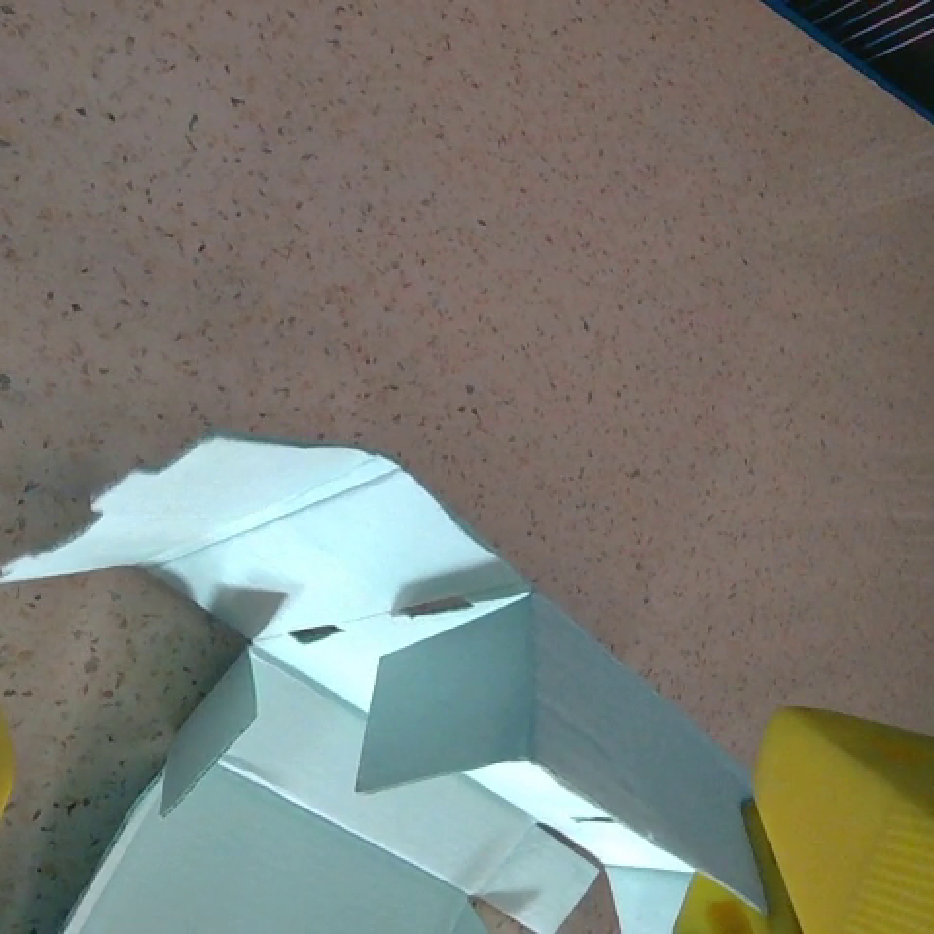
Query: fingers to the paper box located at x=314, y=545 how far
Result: 84 millimeters
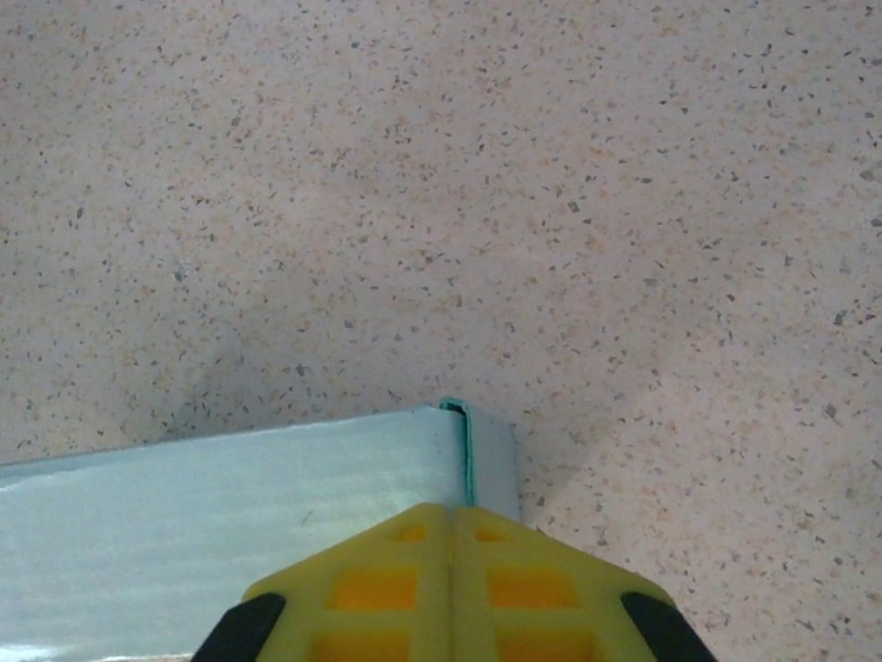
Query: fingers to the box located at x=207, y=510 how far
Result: 50 millimeters
